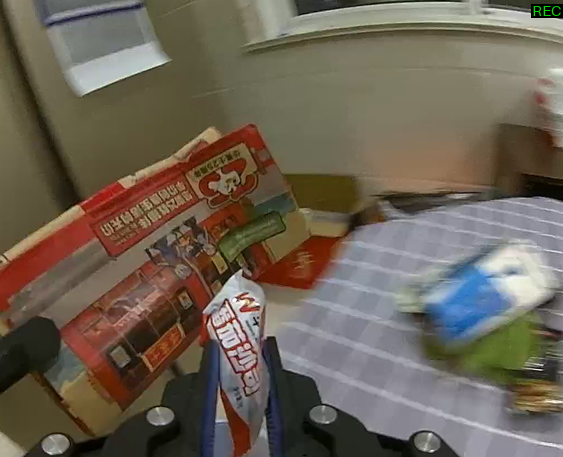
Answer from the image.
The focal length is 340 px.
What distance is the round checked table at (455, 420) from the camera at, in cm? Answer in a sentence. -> The round checked table at (455, 420) lies at roughly 18.7 cm from the camera.
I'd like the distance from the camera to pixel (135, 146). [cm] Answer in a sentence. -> From the lens, pixel (135, 146) is about 72.7 cm away.
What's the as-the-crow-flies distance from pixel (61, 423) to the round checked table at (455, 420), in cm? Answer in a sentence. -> The actual distance between pixel (61, 423) and the round checked table at (455, 420) is close to 76.7 cm.
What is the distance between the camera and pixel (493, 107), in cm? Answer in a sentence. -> The depth of pixel (493, 107) is 87.8 cm.
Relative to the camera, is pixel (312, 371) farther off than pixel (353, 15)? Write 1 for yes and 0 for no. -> 0
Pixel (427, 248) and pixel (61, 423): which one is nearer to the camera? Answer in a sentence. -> Between pixel (427, 248) and pixel (61, 423), the one more in the foreground is pixel (427, 248).
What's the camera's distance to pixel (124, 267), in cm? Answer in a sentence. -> Judging by eye, pixel (124, 267) is 14.8 cm from the camera.
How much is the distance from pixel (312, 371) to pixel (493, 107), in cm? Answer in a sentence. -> The distance separating pixel (312, 371) and pixel (493, 107) is roughly 103.4 cm.
